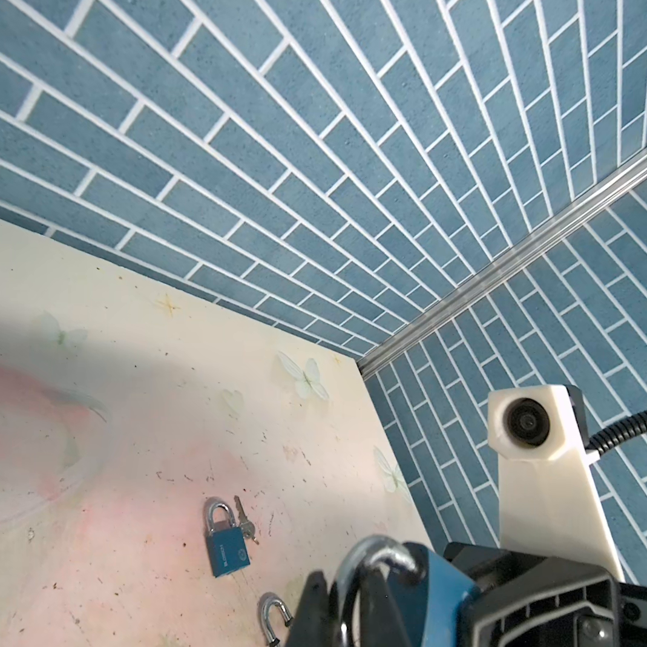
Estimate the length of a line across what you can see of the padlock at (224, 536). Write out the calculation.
Physical span ≈ 6.7 cm
Edge pixels: (216, 499), (232, 571)
Apparent span = √((232 - 216)² + (571 - 499)²) = 74 px
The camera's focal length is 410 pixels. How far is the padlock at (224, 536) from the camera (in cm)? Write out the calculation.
Depth = focal length · physical span / apparent span = 410 · 6.7 / 74 = 37.1 cm
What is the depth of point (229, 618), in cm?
35.8
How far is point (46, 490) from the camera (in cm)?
29.8
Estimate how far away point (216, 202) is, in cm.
47.0
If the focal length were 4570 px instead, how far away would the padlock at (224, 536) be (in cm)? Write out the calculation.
Depth = focal length · physical span / apparent span = 4570 · 6.7 / 74 = 413.8 cm
